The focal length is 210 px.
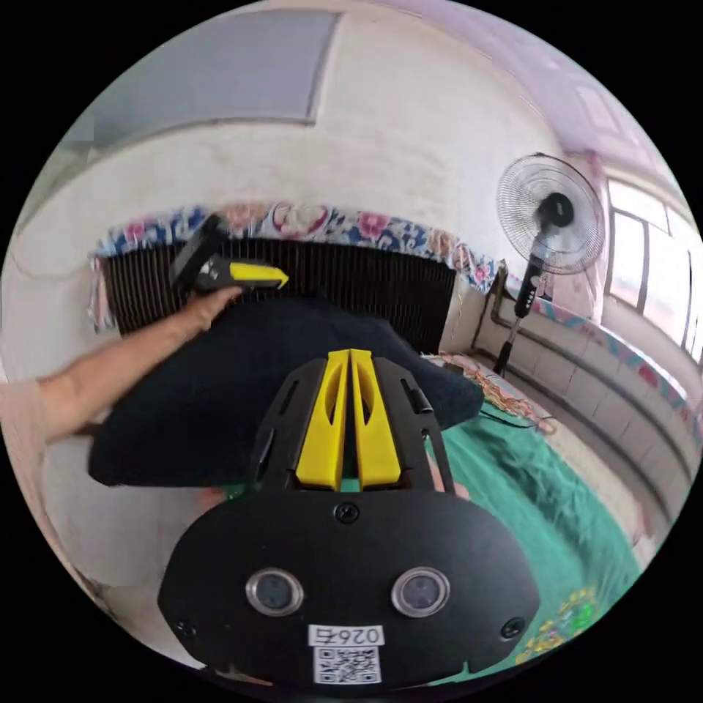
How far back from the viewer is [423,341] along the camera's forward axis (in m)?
1.164

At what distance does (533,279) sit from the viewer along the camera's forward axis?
2.684 feet

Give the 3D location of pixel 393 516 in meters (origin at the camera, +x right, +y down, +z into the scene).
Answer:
(0.010, 0.041, 0.044)

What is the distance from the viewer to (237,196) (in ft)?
2.021

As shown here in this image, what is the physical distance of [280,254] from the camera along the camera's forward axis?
2.289ft

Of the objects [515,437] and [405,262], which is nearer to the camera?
[515,437]

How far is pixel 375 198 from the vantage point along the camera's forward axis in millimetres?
839

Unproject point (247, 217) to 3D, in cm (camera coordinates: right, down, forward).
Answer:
(-38.8, -50.1, 58.2)

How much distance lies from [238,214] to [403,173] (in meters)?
0.853

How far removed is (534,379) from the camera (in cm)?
116.8

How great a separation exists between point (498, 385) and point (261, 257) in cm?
117.4

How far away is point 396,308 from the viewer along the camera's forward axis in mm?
1002

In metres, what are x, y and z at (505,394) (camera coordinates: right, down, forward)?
(0.689, 0.169, 0.794)

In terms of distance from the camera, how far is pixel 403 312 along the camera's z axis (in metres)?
1.026

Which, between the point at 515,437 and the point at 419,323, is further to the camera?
the point at 419,323

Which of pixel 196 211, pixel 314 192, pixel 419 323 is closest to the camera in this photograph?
pixel 196 211

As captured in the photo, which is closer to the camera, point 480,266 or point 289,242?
point 289,242

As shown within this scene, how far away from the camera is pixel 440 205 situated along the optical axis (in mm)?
968

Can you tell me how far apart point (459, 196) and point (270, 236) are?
118.0 cm

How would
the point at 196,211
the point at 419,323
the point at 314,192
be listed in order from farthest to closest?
the point at 419,323
the point at 314,192
the point at 196,211

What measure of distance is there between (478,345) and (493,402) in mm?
1022

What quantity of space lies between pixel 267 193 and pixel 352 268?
500 mm

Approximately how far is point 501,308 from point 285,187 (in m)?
1.614
